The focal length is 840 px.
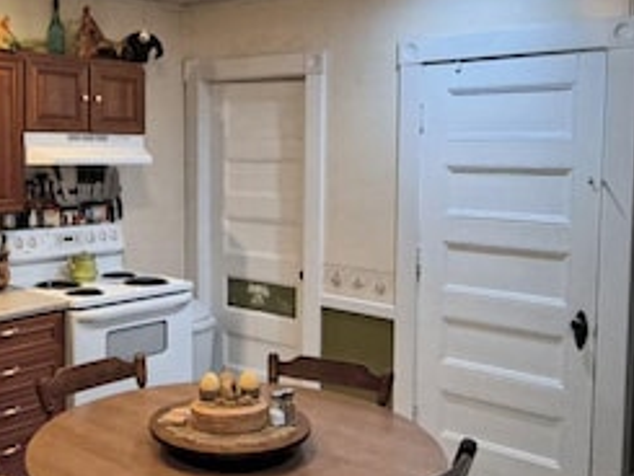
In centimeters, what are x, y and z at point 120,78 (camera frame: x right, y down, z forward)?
(-96, -77, 395)

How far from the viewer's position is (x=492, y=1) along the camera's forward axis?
3.60 meters

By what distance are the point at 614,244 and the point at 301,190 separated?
1.52m

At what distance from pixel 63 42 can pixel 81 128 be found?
0.44 metres

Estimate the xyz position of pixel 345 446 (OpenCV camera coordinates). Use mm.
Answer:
(65, 532, 2195)

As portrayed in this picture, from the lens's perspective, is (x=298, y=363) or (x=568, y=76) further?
(x=568, y=76)

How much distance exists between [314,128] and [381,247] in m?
0.67

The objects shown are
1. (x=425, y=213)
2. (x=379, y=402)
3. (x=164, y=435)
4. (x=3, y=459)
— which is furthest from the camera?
(x=425, y=213)

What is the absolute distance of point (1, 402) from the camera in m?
3.22

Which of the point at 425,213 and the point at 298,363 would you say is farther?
the point at 425,213

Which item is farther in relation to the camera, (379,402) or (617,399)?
(617,399)

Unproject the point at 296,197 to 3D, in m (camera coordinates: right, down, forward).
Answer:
(-0.12, -0.21, 4.33)

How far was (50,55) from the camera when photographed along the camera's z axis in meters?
3.63

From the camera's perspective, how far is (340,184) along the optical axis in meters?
4.11

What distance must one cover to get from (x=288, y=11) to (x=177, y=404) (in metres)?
2.41

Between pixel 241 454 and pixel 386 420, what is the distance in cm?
59

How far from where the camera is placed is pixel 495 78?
11.7 ft

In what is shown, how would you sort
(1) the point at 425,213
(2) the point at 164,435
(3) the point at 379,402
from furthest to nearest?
(1) the point at 425,213, (3) the point at 379,402, (2) the point at 164,435

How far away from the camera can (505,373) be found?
375cm

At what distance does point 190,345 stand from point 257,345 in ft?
1.93

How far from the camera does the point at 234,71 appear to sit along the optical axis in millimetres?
4377

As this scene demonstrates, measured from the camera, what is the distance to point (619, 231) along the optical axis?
3413mm

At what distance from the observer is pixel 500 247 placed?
3682 millimetres
